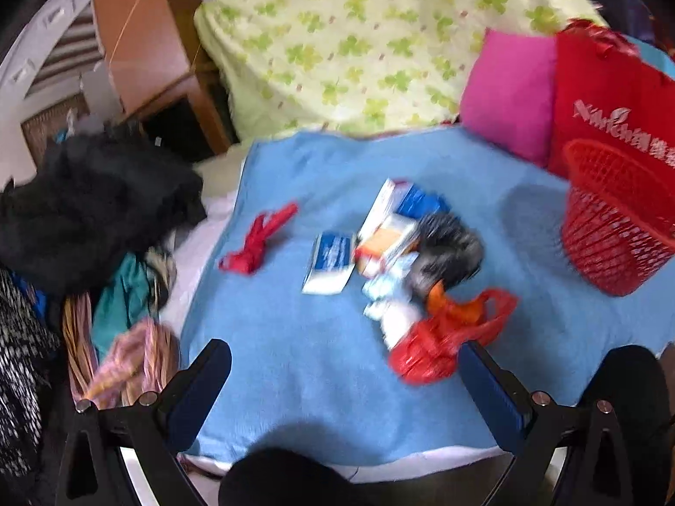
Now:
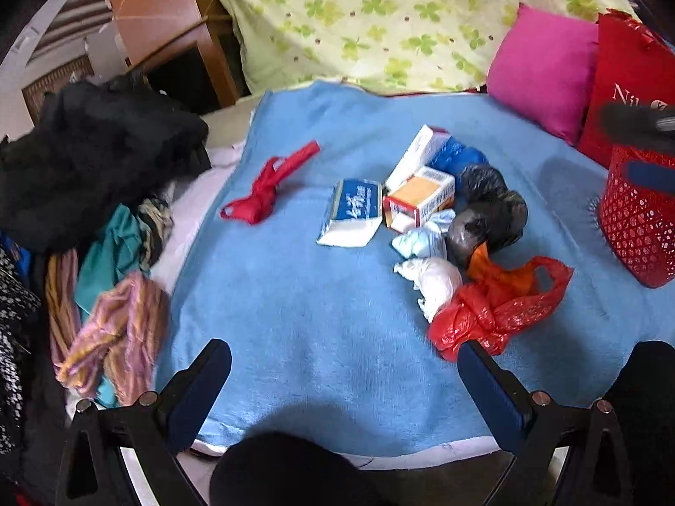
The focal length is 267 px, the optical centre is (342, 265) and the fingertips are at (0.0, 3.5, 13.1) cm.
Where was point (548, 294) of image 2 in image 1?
[491, 324]
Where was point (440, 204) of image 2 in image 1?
[404, 249]
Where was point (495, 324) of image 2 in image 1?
[443, 352]
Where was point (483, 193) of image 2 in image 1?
[439, 238]
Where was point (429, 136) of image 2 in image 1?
[391, 189]
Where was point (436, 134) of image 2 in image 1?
[398, 187]
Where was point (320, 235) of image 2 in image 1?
[303, 284]
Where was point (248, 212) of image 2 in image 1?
[242, 264]
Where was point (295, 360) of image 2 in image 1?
[287, 388]
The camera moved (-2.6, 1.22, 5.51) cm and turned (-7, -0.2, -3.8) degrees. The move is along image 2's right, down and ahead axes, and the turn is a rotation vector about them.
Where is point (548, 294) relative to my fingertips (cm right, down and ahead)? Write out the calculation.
In image 1: (491, 324)
Lens distortion: too large to triangulate
Depth ~ 15.4 cm
Right of the camera ~ 15.3 cm
Down from the camera ~ 2.2 cm
Offset = (right, down, depth) - fingertips = (15.3, 2.2, 15.4) - (0.0, 3.5, 13.1) = (15.3, -1.3, 2.3) cm
Is that point where the fingertips would close? no
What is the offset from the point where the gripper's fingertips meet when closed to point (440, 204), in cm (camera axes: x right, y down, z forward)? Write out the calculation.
In image 1: (404, 249)
Lens distortion: too large to triangulate
Depth ~ 28.2 cm
Right of the camera ~ 11.0 cm
Down from the camera ~ -6.9 cm
Offset = (right, down, depth) - fingertips = (11.0, -6.9, 28.2) - (0.0, 3.5, 13.1) = (11.0, -10.4, 15.1) cm
Is that point where the fingertips would close? no
